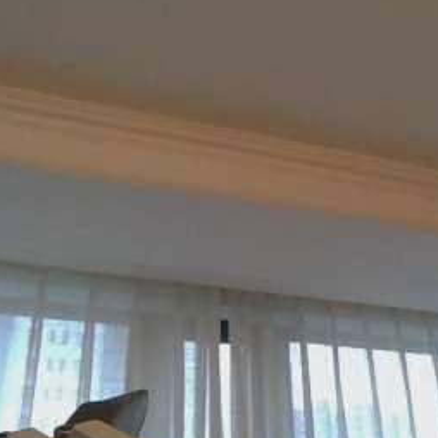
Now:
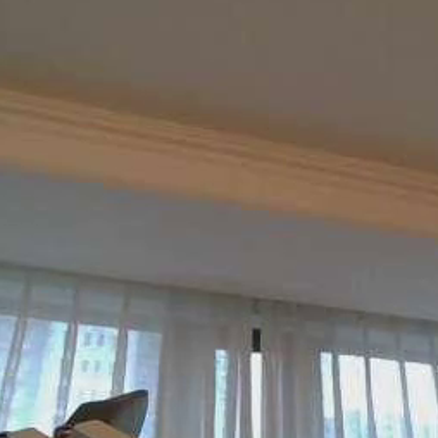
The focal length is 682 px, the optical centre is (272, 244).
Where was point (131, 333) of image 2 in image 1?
[98, 328]
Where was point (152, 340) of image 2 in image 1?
[119, 334]
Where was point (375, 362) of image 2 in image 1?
[343, 352]
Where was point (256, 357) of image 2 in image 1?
[224, 349]
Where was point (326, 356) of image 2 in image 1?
[295, 346]
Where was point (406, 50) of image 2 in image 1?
[370, 38]
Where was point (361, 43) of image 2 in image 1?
[326, 31]
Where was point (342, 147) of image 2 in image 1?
[308, 136]
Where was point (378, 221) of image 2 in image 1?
[345, 210]
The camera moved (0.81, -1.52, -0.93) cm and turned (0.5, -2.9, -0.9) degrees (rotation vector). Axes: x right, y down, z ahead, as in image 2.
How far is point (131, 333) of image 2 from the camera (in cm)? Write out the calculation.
Same point in image 1: (98, 328)
Lens distortion: small
Without the rotation = (98, 328) rotated by (-0.5, 2.9, 0.9) degrees = (133, 331)
Parallax in x = 133 - 131 = 2 px, too small to triangulate
Estimated depth ~ 273.5 cm
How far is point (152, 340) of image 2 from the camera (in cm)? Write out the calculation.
Same point in image 1: (119, 334)
Lens distortion: small
Without the rotation = (119, 334) rotated by (-0.5, 2.9, 0.9) degrees = (153, 337)
Parallax in y = 337 - 340 = -3 px, too small to triangulate
Estimated depth ~ 275.1 cm
